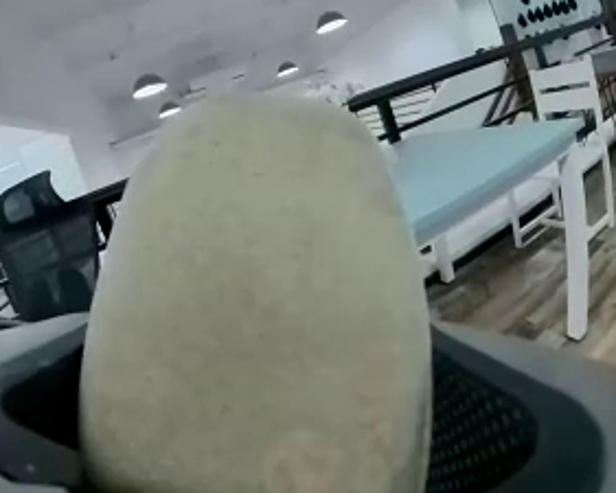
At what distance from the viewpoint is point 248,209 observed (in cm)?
8.6

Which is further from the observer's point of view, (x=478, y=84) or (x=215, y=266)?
(x=478, y=84)

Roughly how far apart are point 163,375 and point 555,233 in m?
2.08

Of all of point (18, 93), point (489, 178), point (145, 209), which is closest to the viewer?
point (145, 209)

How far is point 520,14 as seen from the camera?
412.4 centimetres

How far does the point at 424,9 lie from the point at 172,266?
5935 mm

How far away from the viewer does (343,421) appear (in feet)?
0.28

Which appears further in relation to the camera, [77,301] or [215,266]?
[77,301]

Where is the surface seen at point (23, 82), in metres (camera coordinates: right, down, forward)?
(-3.338, -1.729, 2.693)

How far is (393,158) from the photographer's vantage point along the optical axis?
3.848 feet

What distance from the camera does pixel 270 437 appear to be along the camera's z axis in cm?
8.2

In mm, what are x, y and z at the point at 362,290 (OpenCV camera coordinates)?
(14, 12, 90)

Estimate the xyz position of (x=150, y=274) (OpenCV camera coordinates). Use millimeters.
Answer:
(-39, 8, 79)

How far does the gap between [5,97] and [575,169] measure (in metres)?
4.67

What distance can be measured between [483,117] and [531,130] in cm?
323.1

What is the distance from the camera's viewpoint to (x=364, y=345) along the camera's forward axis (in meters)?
0.09

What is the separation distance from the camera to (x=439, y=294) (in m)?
1.63

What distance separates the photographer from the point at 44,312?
1.04 m

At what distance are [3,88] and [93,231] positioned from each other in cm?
327.0

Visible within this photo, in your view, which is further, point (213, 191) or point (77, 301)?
point (77, 301)

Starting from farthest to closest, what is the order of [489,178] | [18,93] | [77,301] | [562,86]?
[18,93], [562,86], [77,301], [489,178]

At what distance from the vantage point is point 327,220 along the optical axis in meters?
0.09

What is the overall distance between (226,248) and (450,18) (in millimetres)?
5689
